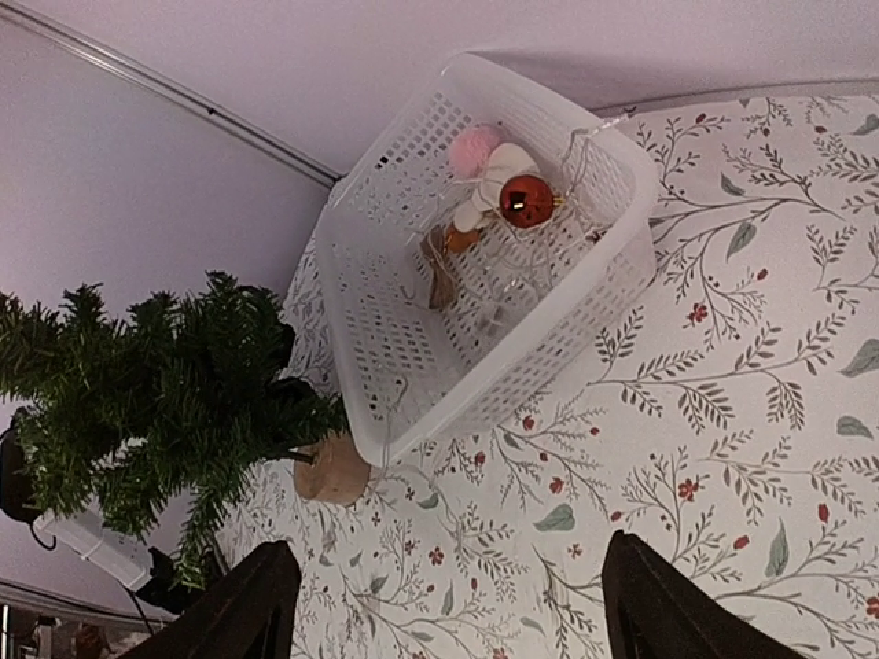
Question: Which is closer to the robot gripper's fingertips: the pink pompom, or the basket near x=426, y=374?
Answer: the basket

Question: Express, in the camera's frame, the shift needed to bring the pink pompom near x=471, y=150 to the location of the shiny copper-red bauble near x=526, y=195: left/right, up/down, forward/back.
Answer: 4.0 cm to the right, 7.3 cm down, 8.3 cm back

